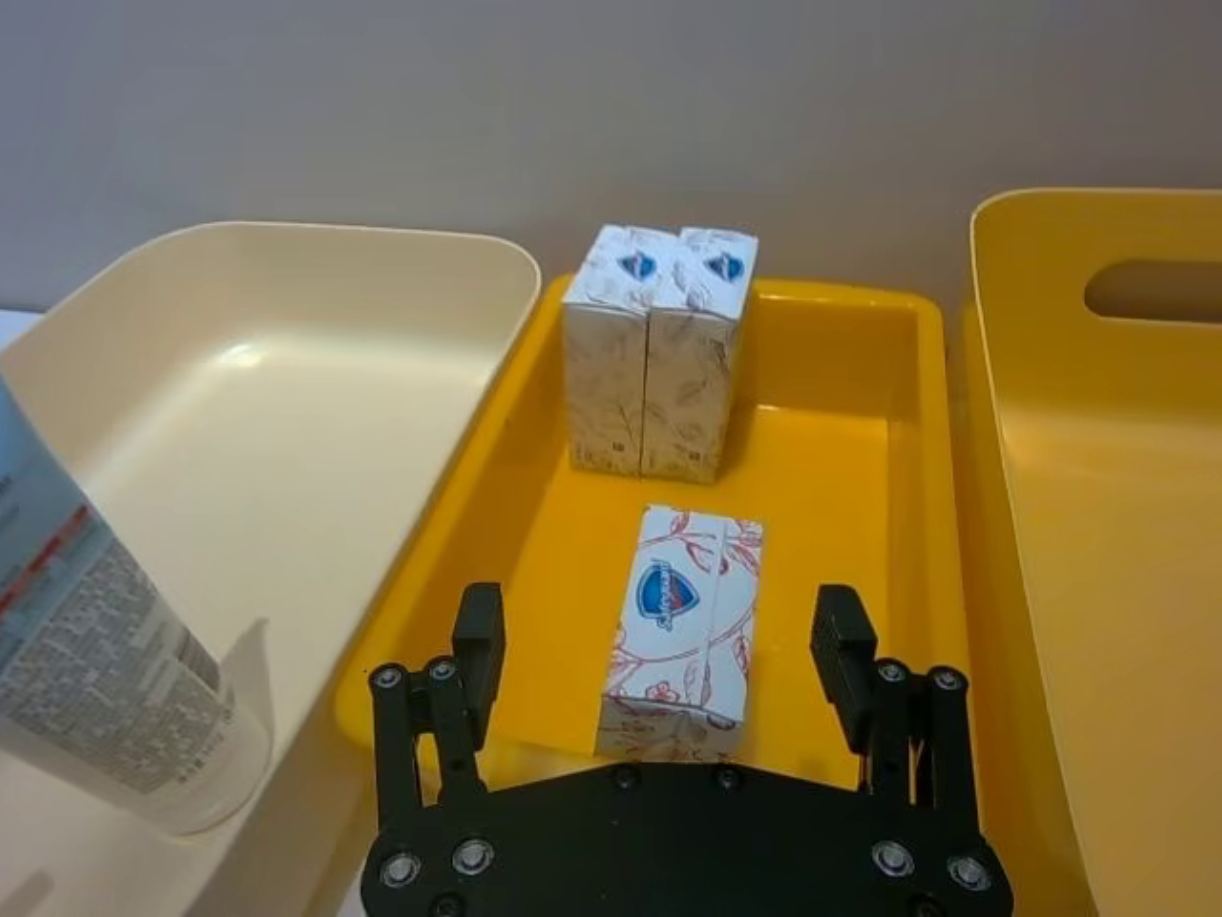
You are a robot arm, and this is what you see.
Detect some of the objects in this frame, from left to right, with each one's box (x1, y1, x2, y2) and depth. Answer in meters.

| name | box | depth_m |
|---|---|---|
| cream plastic bin | [0, 224, 540, 917] | 0.421 |
| white and blue bottle | [0, 382, 269, 833] | 0.214 |
| yellow plastic tray | [336, 279, 968, 787] | 0.371 |
| white soap box | [563, 225, 680, 476] | 0.292 |
| white soap box | [596, 506, 762, 762] | 0.180 |
| white soap box | [642, 227, 758, 483] | 0.291 |
| yellow plastic bin | [953, 191, 1222, 917] | 0.340 |

